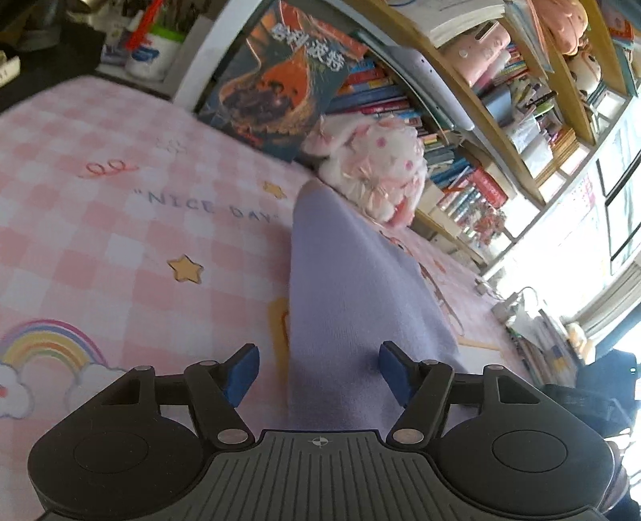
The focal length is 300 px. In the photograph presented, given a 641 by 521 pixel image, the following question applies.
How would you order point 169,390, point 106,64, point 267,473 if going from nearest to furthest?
point 267,473, point 169,390, point 106,64

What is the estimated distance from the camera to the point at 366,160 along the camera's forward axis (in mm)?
467

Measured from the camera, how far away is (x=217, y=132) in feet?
1.261

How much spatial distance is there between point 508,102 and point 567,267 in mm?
1783

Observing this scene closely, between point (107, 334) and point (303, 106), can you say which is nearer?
point (107, 334)

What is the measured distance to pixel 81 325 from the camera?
11.5 centimetres

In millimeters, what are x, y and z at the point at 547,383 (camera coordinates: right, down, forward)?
(495, 233, 487)

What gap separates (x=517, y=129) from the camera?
1.662 feet

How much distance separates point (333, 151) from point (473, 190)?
0.466 metres

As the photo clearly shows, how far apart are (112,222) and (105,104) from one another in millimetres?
234

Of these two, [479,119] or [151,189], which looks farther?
[479,119]

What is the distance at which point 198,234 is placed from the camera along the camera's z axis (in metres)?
0.220

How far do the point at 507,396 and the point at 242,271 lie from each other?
19.6 centimetres

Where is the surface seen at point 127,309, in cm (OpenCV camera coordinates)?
(-10.8, 1.8, 14.1)

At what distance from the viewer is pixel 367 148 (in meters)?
0.460

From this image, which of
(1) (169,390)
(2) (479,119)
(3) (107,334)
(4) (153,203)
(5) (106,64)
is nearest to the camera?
(1) (169,390)

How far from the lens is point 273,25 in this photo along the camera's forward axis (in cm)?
32.5

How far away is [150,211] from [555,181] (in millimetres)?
1037

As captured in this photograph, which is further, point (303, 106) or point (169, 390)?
point (303, 106)

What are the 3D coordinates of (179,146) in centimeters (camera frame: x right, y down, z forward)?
(-16.4, -15.0, 29.4)

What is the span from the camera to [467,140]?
0.742 m

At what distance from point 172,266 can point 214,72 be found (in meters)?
0.358

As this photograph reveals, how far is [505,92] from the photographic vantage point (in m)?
0.450
